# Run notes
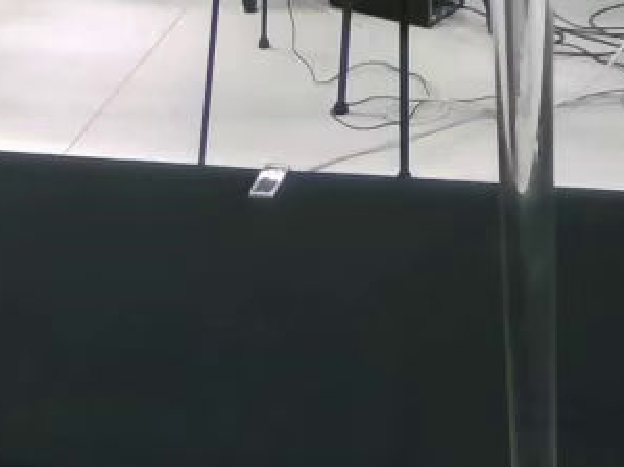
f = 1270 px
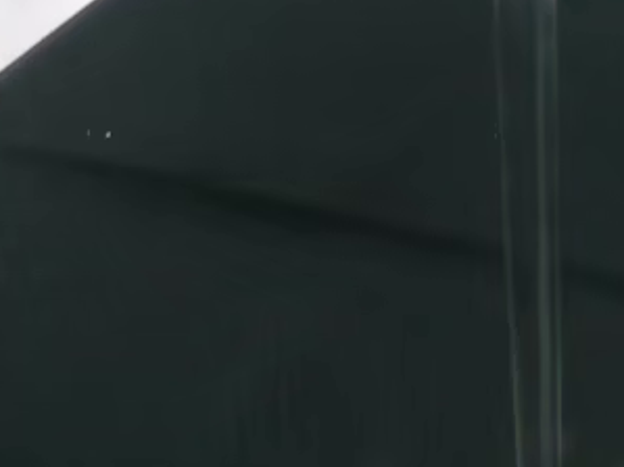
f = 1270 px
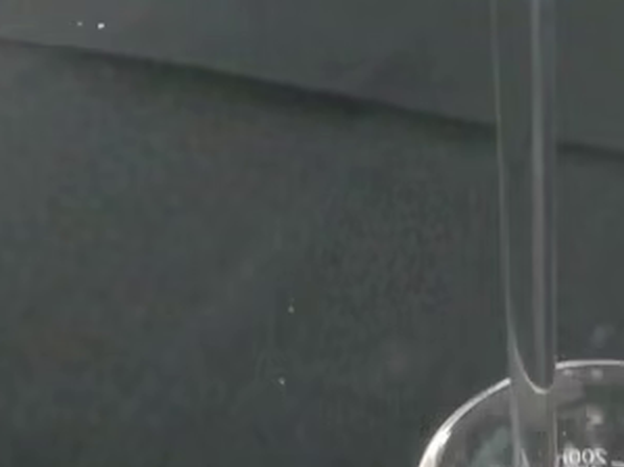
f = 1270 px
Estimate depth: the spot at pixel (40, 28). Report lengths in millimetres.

577 mm

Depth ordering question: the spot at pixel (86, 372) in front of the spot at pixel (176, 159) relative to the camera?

yes

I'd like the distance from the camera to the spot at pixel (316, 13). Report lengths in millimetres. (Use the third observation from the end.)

3108 mm

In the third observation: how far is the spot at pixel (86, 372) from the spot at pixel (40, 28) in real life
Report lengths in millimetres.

227 mm

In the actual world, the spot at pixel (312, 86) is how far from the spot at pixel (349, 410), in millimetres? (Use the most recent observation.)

176 mm

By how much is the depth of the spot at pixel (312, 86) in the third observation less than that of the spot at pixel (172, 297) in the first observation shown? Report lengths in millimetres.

264 mm

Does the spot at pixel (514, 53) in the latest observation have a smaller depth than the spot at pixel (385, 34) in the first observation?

yes

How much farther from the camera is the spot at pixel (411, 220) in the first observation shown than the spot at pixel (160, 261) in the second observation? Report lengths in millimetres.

314 mm

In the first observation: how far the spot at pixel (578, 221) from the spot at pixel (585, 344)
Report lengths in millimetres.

138 mm

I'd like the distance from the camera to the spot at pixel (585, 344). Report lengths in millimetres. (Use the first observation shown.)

712 mm

